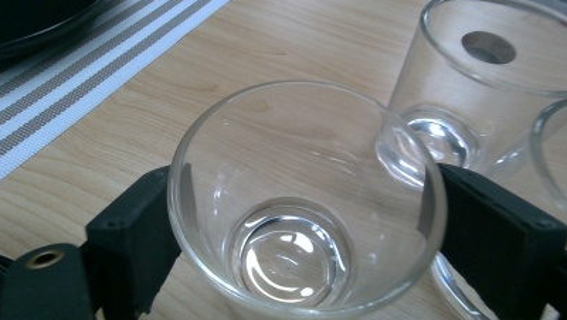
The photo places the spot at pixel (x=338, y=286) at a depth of 0.12 m.
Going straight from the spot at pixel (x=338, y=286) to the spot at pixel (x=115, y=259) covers 0.09 m.
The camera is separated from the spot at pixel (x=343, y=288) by 0.12 m.
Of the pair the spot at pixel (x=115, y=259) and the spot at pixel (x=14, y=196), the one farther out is the spot at pixel (x=14, y=196).
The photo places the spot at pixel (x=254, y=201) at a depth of 0.14 m.
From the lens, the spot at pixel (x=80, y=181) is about 0.17 m away.
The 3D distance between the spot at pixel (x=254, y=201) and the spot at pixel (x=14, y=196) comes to 0.14 m.
